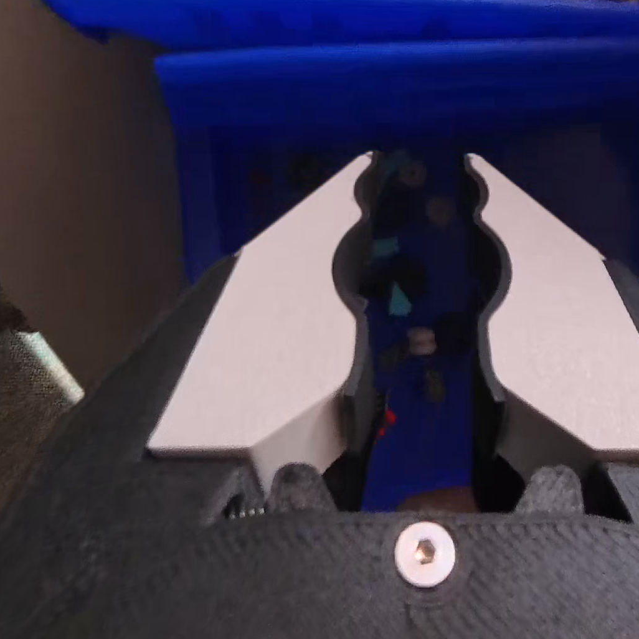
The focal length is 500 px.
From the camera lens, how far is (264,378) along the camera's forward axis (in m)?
0.079

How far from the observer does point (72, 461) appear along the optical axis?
0.246 feet

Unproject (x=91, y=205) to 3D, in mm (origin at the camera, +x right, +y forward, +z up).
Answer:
(-111, 280, 63)

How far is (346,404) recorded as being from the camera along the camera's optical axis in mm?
75

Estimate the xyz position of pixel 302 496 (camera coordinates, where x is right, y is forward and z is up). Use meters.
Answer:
(0.000, 0.066, -0.019)

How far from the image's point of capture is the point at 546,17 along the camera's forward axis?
0.151 m

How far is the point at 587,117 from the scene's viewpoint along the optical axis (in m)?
0.229

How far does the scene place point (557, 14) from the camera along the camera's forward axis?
0.483ft

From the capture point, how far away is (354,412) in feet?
0.253

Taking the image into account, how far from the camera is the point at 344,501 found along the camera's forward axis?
279mm

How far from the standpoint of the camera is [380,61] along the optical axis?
0.518 feet
